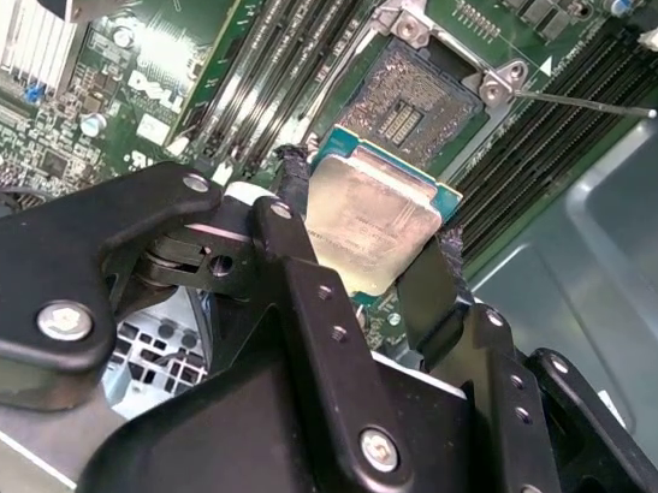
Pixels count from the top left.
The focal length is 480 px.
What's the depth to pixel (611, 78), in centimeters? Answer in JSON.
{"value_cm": 20.5}
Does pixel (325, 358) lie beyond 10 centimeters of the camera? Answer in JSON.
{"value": false}
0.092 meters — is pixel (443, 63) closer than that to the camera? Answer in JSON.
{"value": false}
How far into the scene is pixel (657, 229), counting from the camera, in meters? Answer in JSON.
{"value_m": 0.188}
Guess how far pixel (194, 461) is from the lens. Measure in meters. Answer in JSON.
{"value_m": 0.055}
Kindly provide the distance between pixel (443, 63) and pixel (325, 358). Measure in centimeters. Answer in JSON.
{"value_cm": 17.1}
